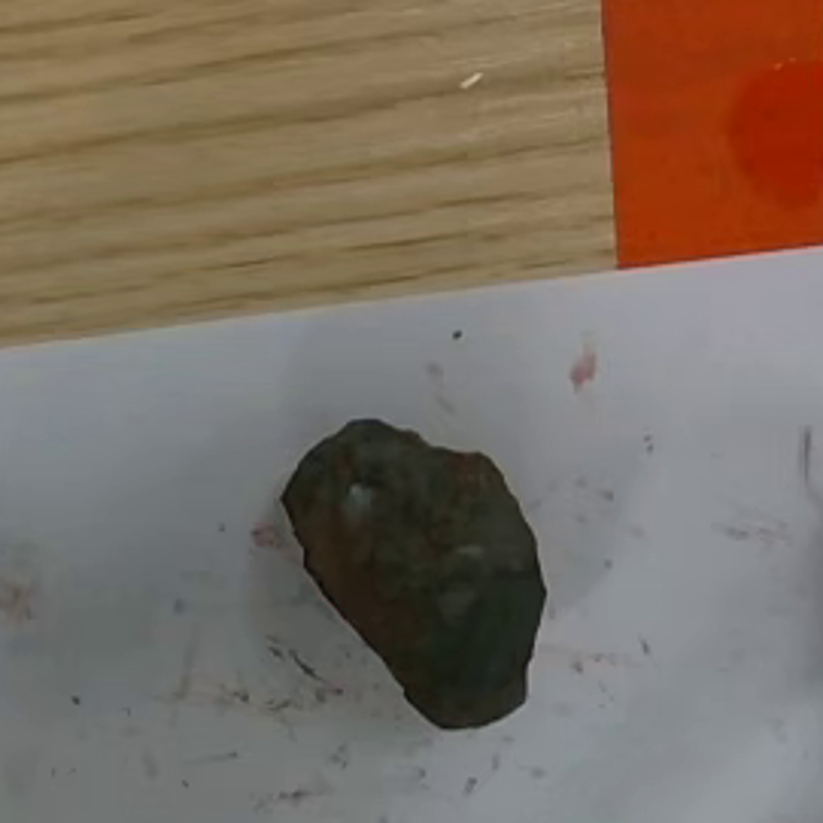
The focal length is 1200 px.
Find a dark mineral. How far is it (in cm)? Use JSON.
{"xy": [417, 542], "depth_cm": 10.6}
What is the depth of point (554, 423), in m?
0.12
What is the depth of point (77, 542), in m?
0.12
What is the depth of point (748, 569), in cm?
12.1
